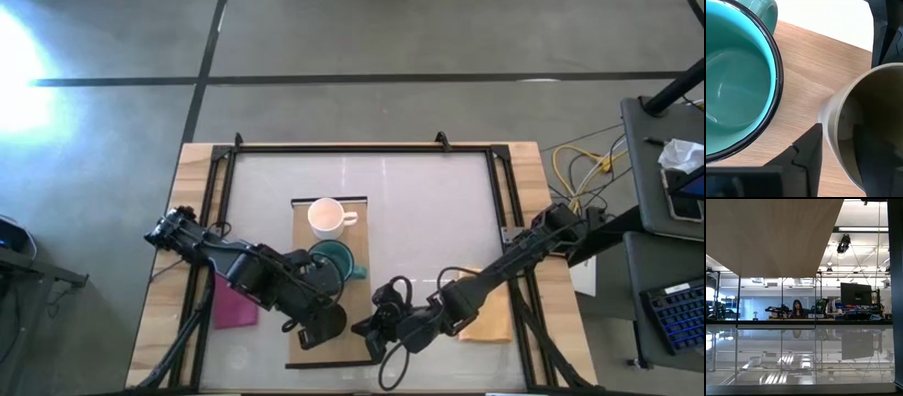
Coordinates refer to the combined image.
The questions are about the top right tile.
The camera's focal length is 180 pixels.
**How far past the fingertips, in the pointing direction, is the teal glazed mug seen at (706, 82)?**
0.093 m

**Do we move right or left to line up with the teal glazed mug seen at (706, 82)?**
left

